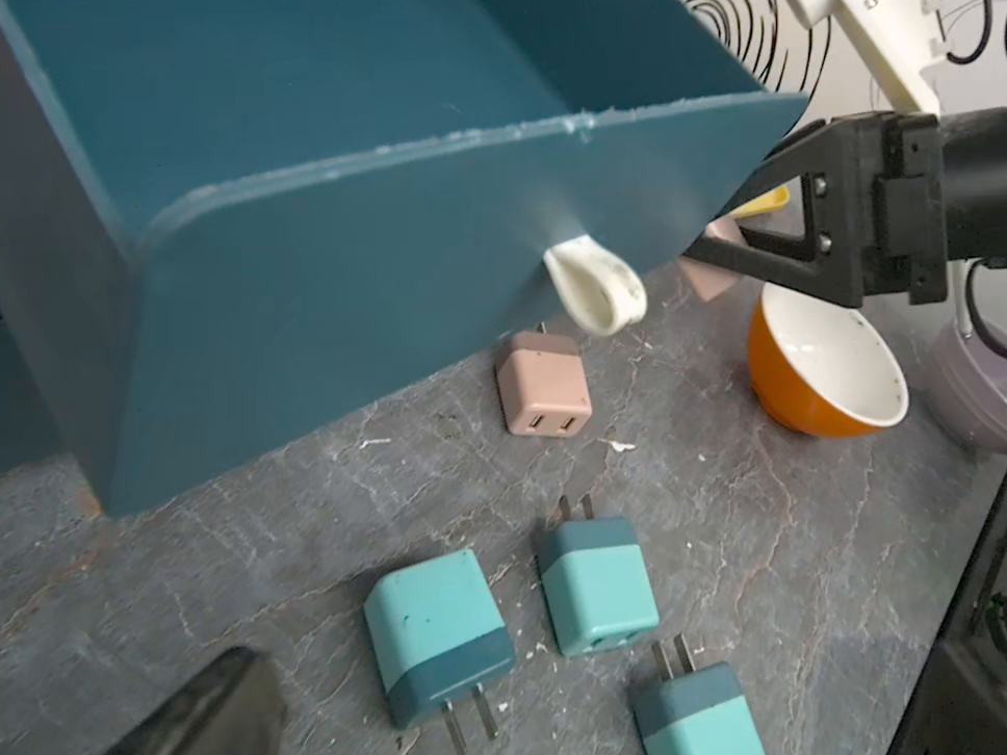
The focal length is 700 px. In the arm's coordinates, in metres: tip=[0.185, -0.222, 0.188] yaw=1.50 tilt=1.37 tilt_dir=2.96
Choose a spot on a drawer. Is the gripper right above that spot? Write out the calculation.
Drawer: at (270, 40)
Going straight down, the gripper lands: below the picture
Offset right in the picture ~ -0.093 m
Offset up in the picture ~ 0.154 m
Picture right, in the arm's axes = (cos(yaw), sin(yaw)) = (cos(1.50), sin(1.50)) = (0.071, 0.997)
Picture up, in the arm's axes = (-sin(yaw), cos(yaw)) = (-0.997, 0.071)
Move = offset right * picture right + offset up * picture up = -0.093 * (0.071, 0.997) + 0.154 * (-0.997, 0.071) = (-0.160, -0.082) m
New position = tip + move = (0.185, -0.222) + (-0.160, -0.082) = (0.025, -0.304) m
Distance to move = sqrt((-0.160)**2 + (-0.082)**2) = 0.180 m
Lined up (within 0.02 m)? 0.180 >= 0.02, so no
